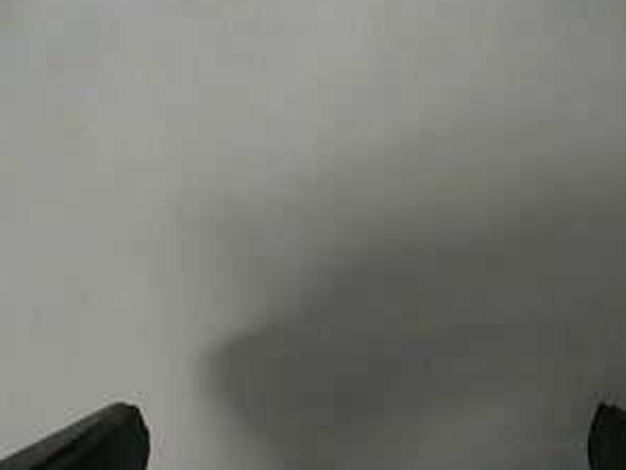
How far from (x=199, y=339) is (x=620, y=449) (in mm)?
87

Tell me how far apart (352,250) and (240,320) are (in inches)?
1.15

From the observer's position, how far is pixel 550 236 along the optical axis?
0.465ft

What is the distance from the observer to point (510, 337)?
0.153 metres

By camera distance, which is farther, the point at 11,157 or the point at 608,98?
the point at 11,157

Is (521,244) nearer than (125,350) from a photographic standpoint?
Yes

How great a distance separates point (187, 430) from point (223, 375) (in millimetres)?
19

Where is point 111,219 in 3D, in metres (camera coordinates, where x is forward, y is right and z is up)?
(0.164, -0.038, 0.003)

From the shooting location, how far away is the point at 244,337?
168mm

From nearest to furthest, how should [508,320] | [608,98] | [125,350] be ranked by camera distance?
[608,98], [508,320], [125,350]

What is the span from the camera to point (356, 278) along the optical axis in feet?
0.511

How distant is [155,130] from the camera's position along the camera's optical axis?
154mm

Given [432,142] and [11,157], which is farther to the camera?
[11,157]

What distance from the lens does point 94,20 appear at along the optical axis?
148mm

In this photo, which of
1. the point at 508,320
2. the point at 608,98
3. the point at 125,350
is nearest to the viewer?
the point at 608,98

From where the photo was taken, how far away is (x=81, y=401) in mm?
188

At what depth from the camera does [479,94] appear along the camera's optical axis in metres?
0.135

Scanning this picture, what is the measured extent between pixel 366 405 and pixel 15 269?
7.7cm

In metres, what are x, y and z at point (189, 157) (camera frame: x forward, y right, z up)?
(0.154, -0.022, 0.013)

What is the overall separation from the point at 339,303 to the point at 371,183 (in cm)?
2.6

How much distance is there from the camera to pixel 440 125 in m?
0.139

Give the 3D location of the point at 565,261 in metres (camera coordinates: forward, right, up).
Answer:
(0.143, 0.045, -0.005)
